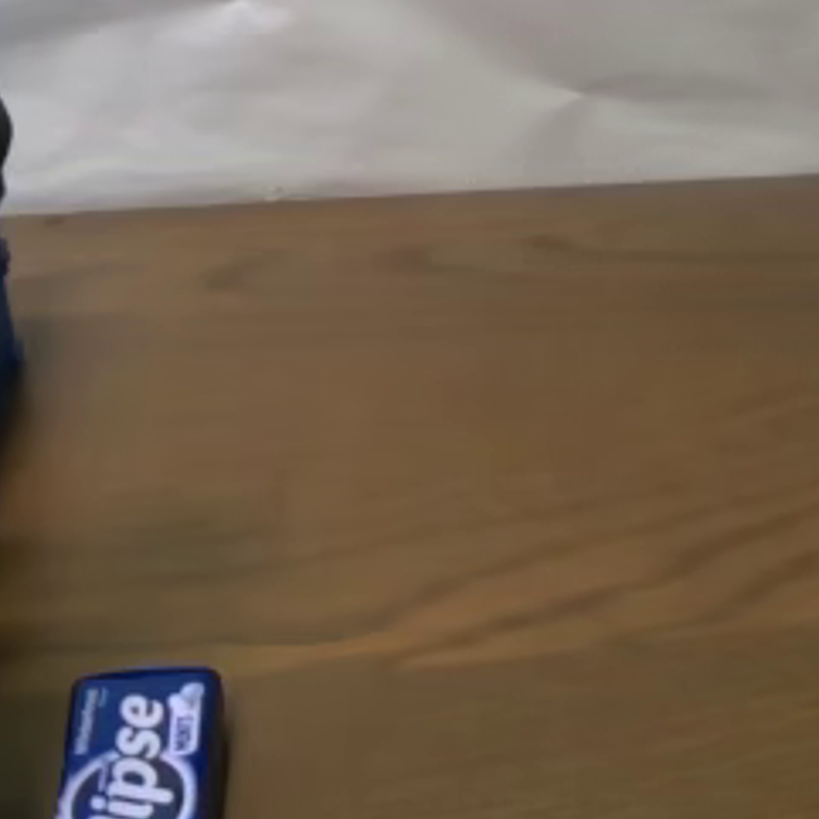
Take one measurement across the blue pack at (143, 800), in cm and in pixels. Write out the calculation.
True size ≈ 3.7 cm
Edge pixels: (58, 797), (217, 804)
Size in pixels = √((217 - 58)² + (804 - 797)²) = 159 px
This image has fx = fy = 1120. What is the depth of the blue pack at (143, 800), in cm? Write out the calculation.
Distance = focal length · true size / size in pixels = 1120 · 3.7 / 159 = 26.1 cm
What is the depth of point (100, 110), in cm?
57.9
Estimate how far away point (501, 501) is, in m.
0.395
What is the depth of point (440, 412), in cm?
44.5
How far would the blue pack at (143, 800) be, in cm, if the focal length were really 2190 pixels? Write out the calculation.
Distance = focal length · true size / size in pixels = 2190 · 3.7 / 159 = 51.0 cm
